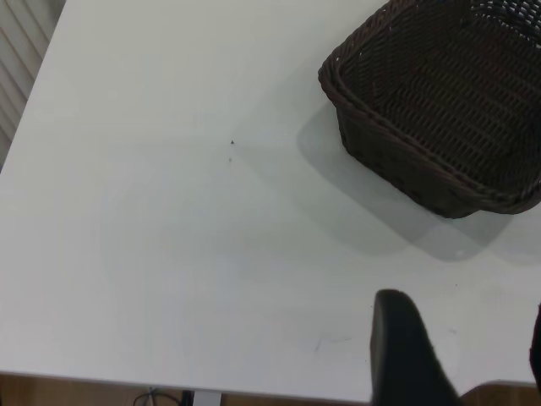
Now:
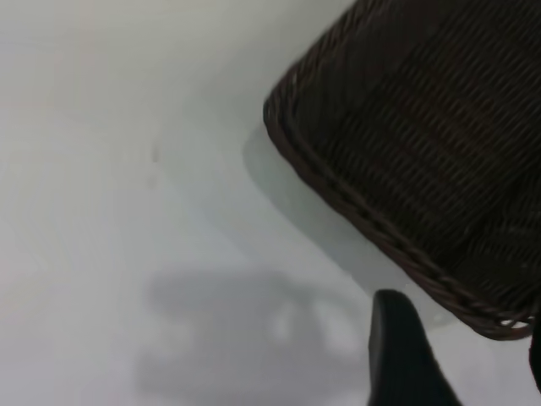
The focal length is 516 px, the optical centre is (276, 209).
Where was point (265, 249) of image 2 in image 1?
[317, 207]
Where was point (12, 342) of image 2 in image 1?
[122, 274]
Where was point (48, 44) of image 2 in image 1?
[152, 79]
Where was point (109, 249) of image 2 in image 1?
[197, 208]
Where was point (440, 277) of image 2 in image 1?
[454, 172]
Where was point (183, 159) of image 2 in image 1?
[251, 148]
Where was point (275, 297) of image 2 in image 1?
[328, 240]
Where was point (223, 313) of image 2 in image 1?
[287, 252]
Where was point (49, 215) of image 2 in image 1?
[152, 186]
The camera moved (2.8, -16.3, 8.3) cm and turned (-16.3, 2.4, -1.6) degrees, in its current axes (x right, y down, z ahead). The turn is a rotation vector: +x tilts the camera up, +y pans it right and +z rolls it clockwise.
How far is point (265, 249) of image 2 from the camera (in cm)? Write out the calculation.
Same point in image 1: (317, 207)
Lens distortion: small
Corrected for the turn = (317, 207) rotated by (16.3, -2.4, 1.6) degrees = (299, 57)
Parallax in y = 57 - 249 = -192 px
Pixels from centre = 57 - 209 = -152 px
Depth = (focal length · move down - pixels from centre · move ahead) / parallax = (516 · (-16.3) - (-152) · 8.3) / (-192) = (-8410.8 - (-1261.6)) / (-192) = -7149.2 / (-192) = 37.2 cm
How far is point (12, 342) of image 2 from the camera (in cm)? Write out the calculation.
Same point in image 1: (122, 274)
Lens distortion: small
Corrected for the turn = (122, 274) rotated by (16.3, -2.4, 1.6) degrees = (97, 121)
Parallax in y = 121 - 342 = -221 px
Pixels from centre = 121 - 209 = -88 px
Depth = (focal length · move down - pixels from centre · move ahead) / parallax = (516 · (-16.3) - (-88) · 8.3) / (-221) = (-8410.8 - (-730.4)) / (-221) = -7680.4 / (-221) = 34.8 cm
